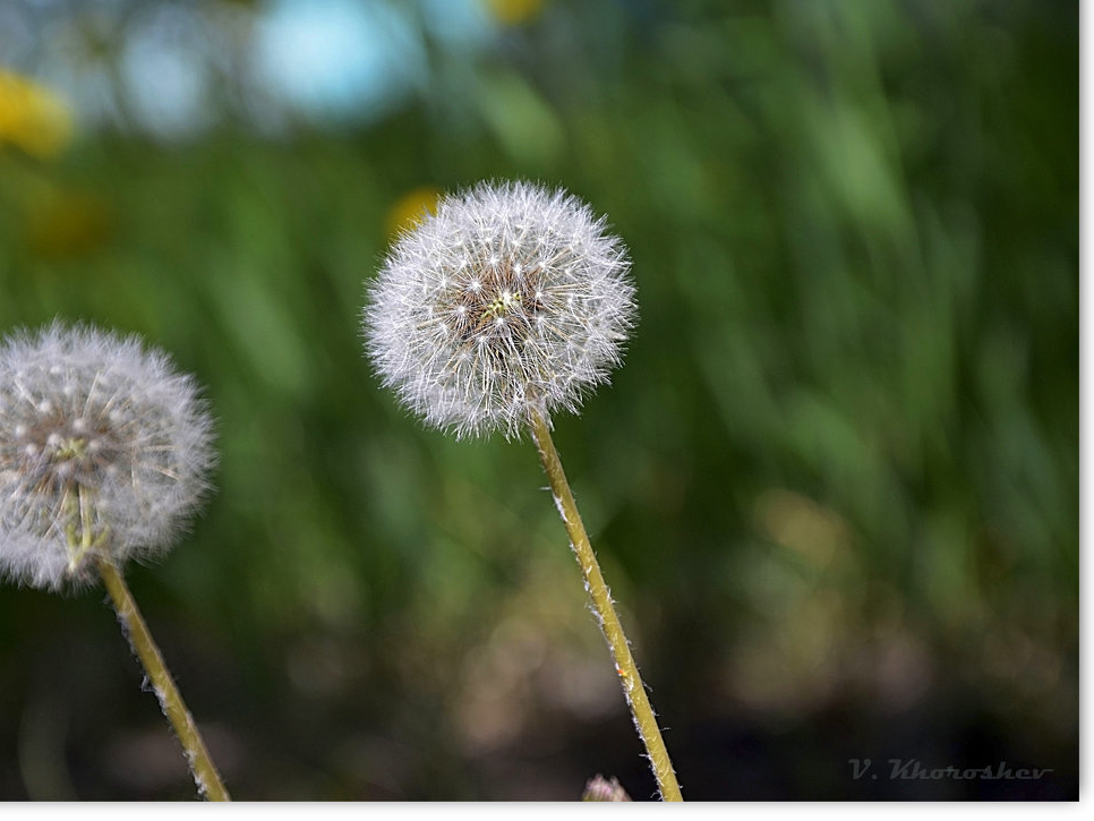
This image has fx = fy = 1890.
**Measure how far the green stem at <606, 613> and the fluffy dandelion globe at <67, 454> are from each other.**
roughly 9.1 centimetres

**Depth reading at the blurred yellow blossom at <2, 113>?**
That's 54.1 centimetres.

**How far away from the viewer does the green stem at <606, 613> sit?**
Somewhere near 27.2 centimetres.

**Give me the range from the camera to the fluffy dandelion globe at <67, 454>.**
Its depth is about 30.1 centimetres.

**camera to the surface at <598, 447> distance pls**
It's about 56.7 centimetres away.

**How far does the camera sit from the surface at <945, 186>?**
Roughly 54.5 centimetres.

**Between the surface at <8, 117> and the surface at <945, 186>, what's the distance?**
Just about 27.0 centimetres.

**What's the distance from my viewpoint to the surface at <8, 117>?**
54.2 centimetres, roughly.

